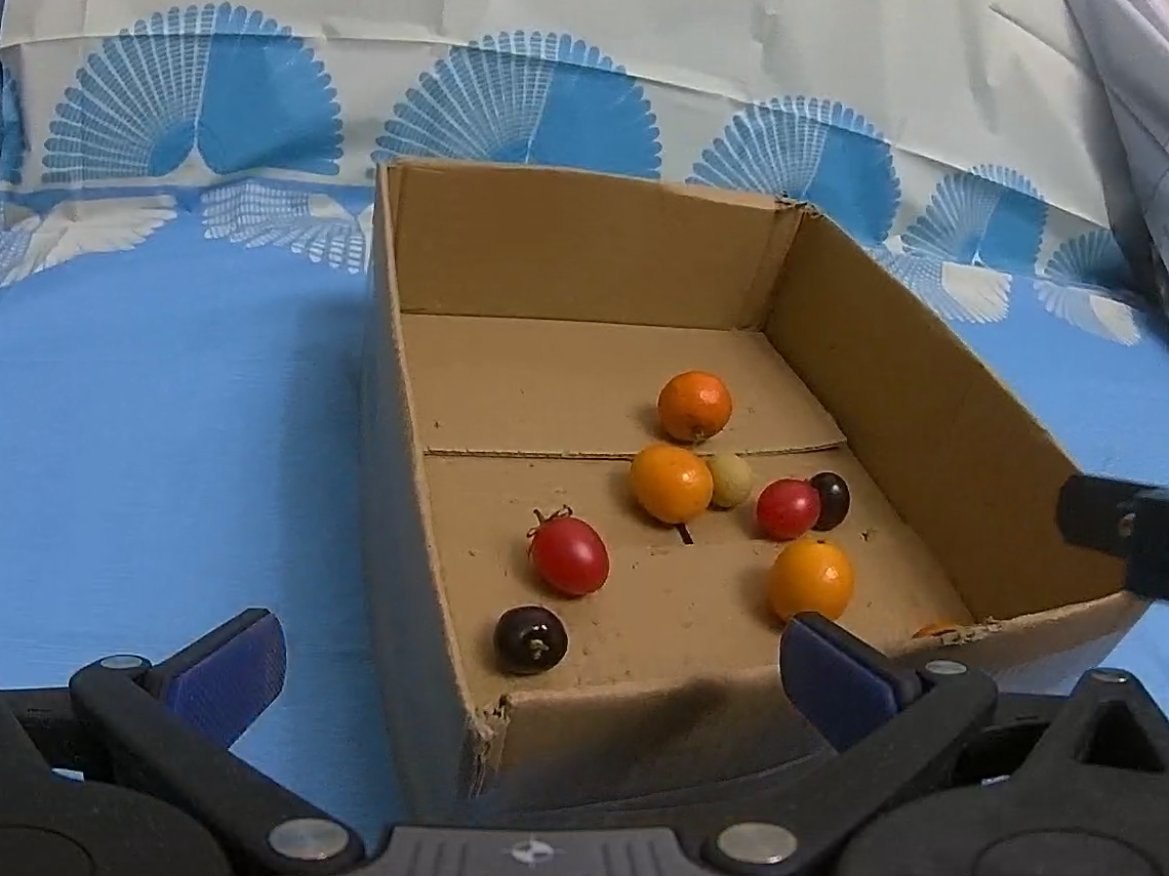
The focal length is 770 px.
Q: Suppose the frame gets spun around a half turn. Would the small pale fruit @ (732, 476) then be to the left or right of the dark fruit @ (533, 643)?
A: Left
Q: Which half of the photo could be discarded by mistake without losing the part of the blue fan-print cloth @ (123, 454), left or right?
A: Right
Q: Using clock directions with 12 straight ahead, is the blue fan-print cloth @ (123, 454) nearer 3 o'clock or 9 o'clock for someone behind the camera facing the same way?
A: 9 o'clock
